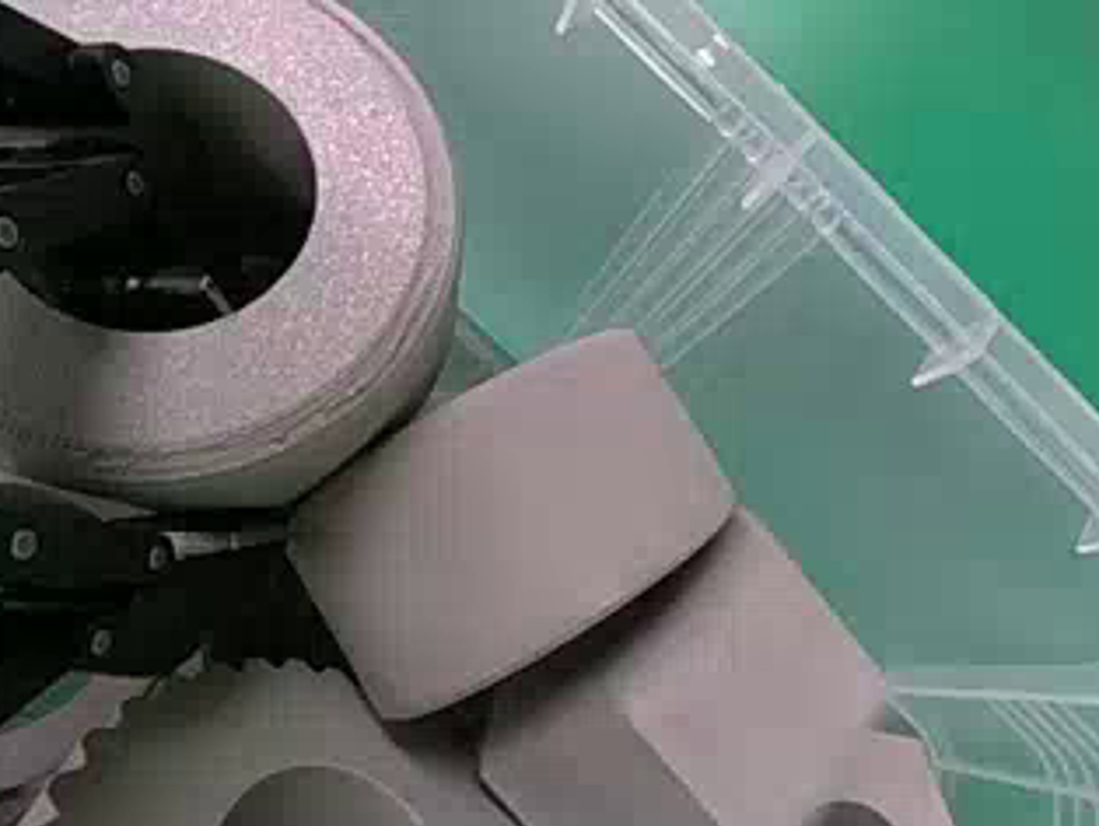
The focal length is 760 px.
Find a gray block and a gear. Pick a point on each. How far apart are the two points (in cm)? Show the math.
Gray block: pixel (526, 509), depth: about 14.5 cm
Gear: pixel (253, 757), depth: about 14.4 cm
Offset across the image: about 7.1 cm
Depth offset = 14.5 - 14.4 = 0.1 cm
Distance = sqrt(offset across the image^2 + depth offset^2) = sqrt(7.1^2 + 0.1^2) = 7.1 cm
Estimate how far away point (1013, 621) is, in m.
0.185
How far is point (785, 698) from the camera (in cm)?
15.4
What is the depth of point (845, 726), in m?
0.156
